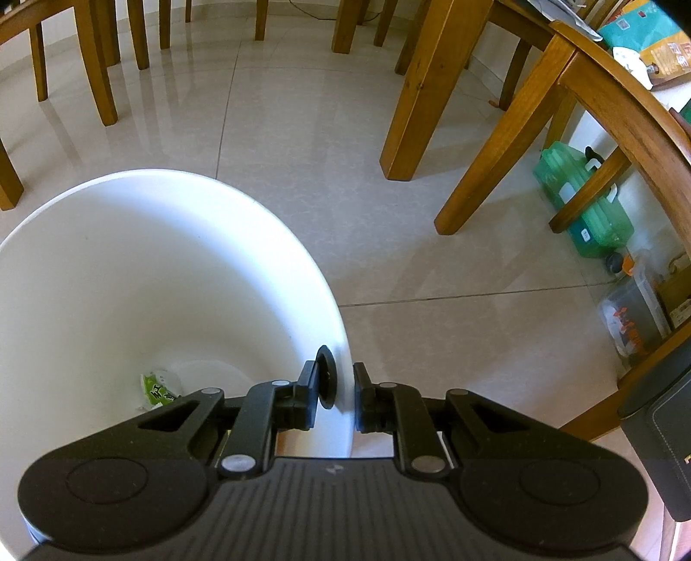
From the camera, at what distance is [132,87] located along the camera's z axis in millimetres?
616

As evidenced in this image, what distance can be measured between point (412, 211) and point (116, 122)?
71.1 cm

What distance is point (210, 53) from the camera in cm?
76.5

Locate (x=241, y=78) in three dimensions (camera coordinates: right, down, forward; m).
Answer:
(-0.276, -0.579, 0.695)

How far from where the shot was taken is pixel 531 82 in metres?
0.275

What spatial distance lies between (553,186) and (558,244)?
0.581ft

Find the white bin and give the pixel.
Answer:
[130,268]

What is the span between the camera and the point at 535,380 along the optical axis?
0.444m

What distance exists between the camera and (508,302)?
507mm

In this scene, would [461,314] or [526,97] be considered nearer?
[526,97]

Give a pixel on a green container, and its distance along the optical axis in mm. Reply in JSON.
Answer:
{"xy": [607, 220], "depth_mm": 559}

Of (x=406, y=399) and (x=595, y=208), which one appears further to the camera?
(x=595, y=208)

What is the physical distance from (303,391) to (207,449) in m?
0.036

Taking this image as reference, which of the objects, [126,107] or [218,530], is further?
[126,107]

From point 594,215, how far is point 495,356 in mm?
476

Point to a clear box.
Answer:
(635, 315)

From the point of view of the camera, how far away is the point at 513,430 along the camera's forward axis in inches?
2.47

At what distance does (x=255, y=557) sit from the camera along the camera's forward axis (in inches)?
1.22

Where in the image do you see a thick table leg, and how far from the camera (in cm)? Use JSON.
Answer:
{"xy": [419, 99], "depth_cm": 42.7}

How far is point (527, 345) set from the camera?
47.3 centimetres

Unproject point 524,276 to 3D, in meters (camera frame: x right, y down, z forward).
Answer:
(0.353, -0.027, 0.548)

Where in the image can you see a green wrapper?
(158, 389)
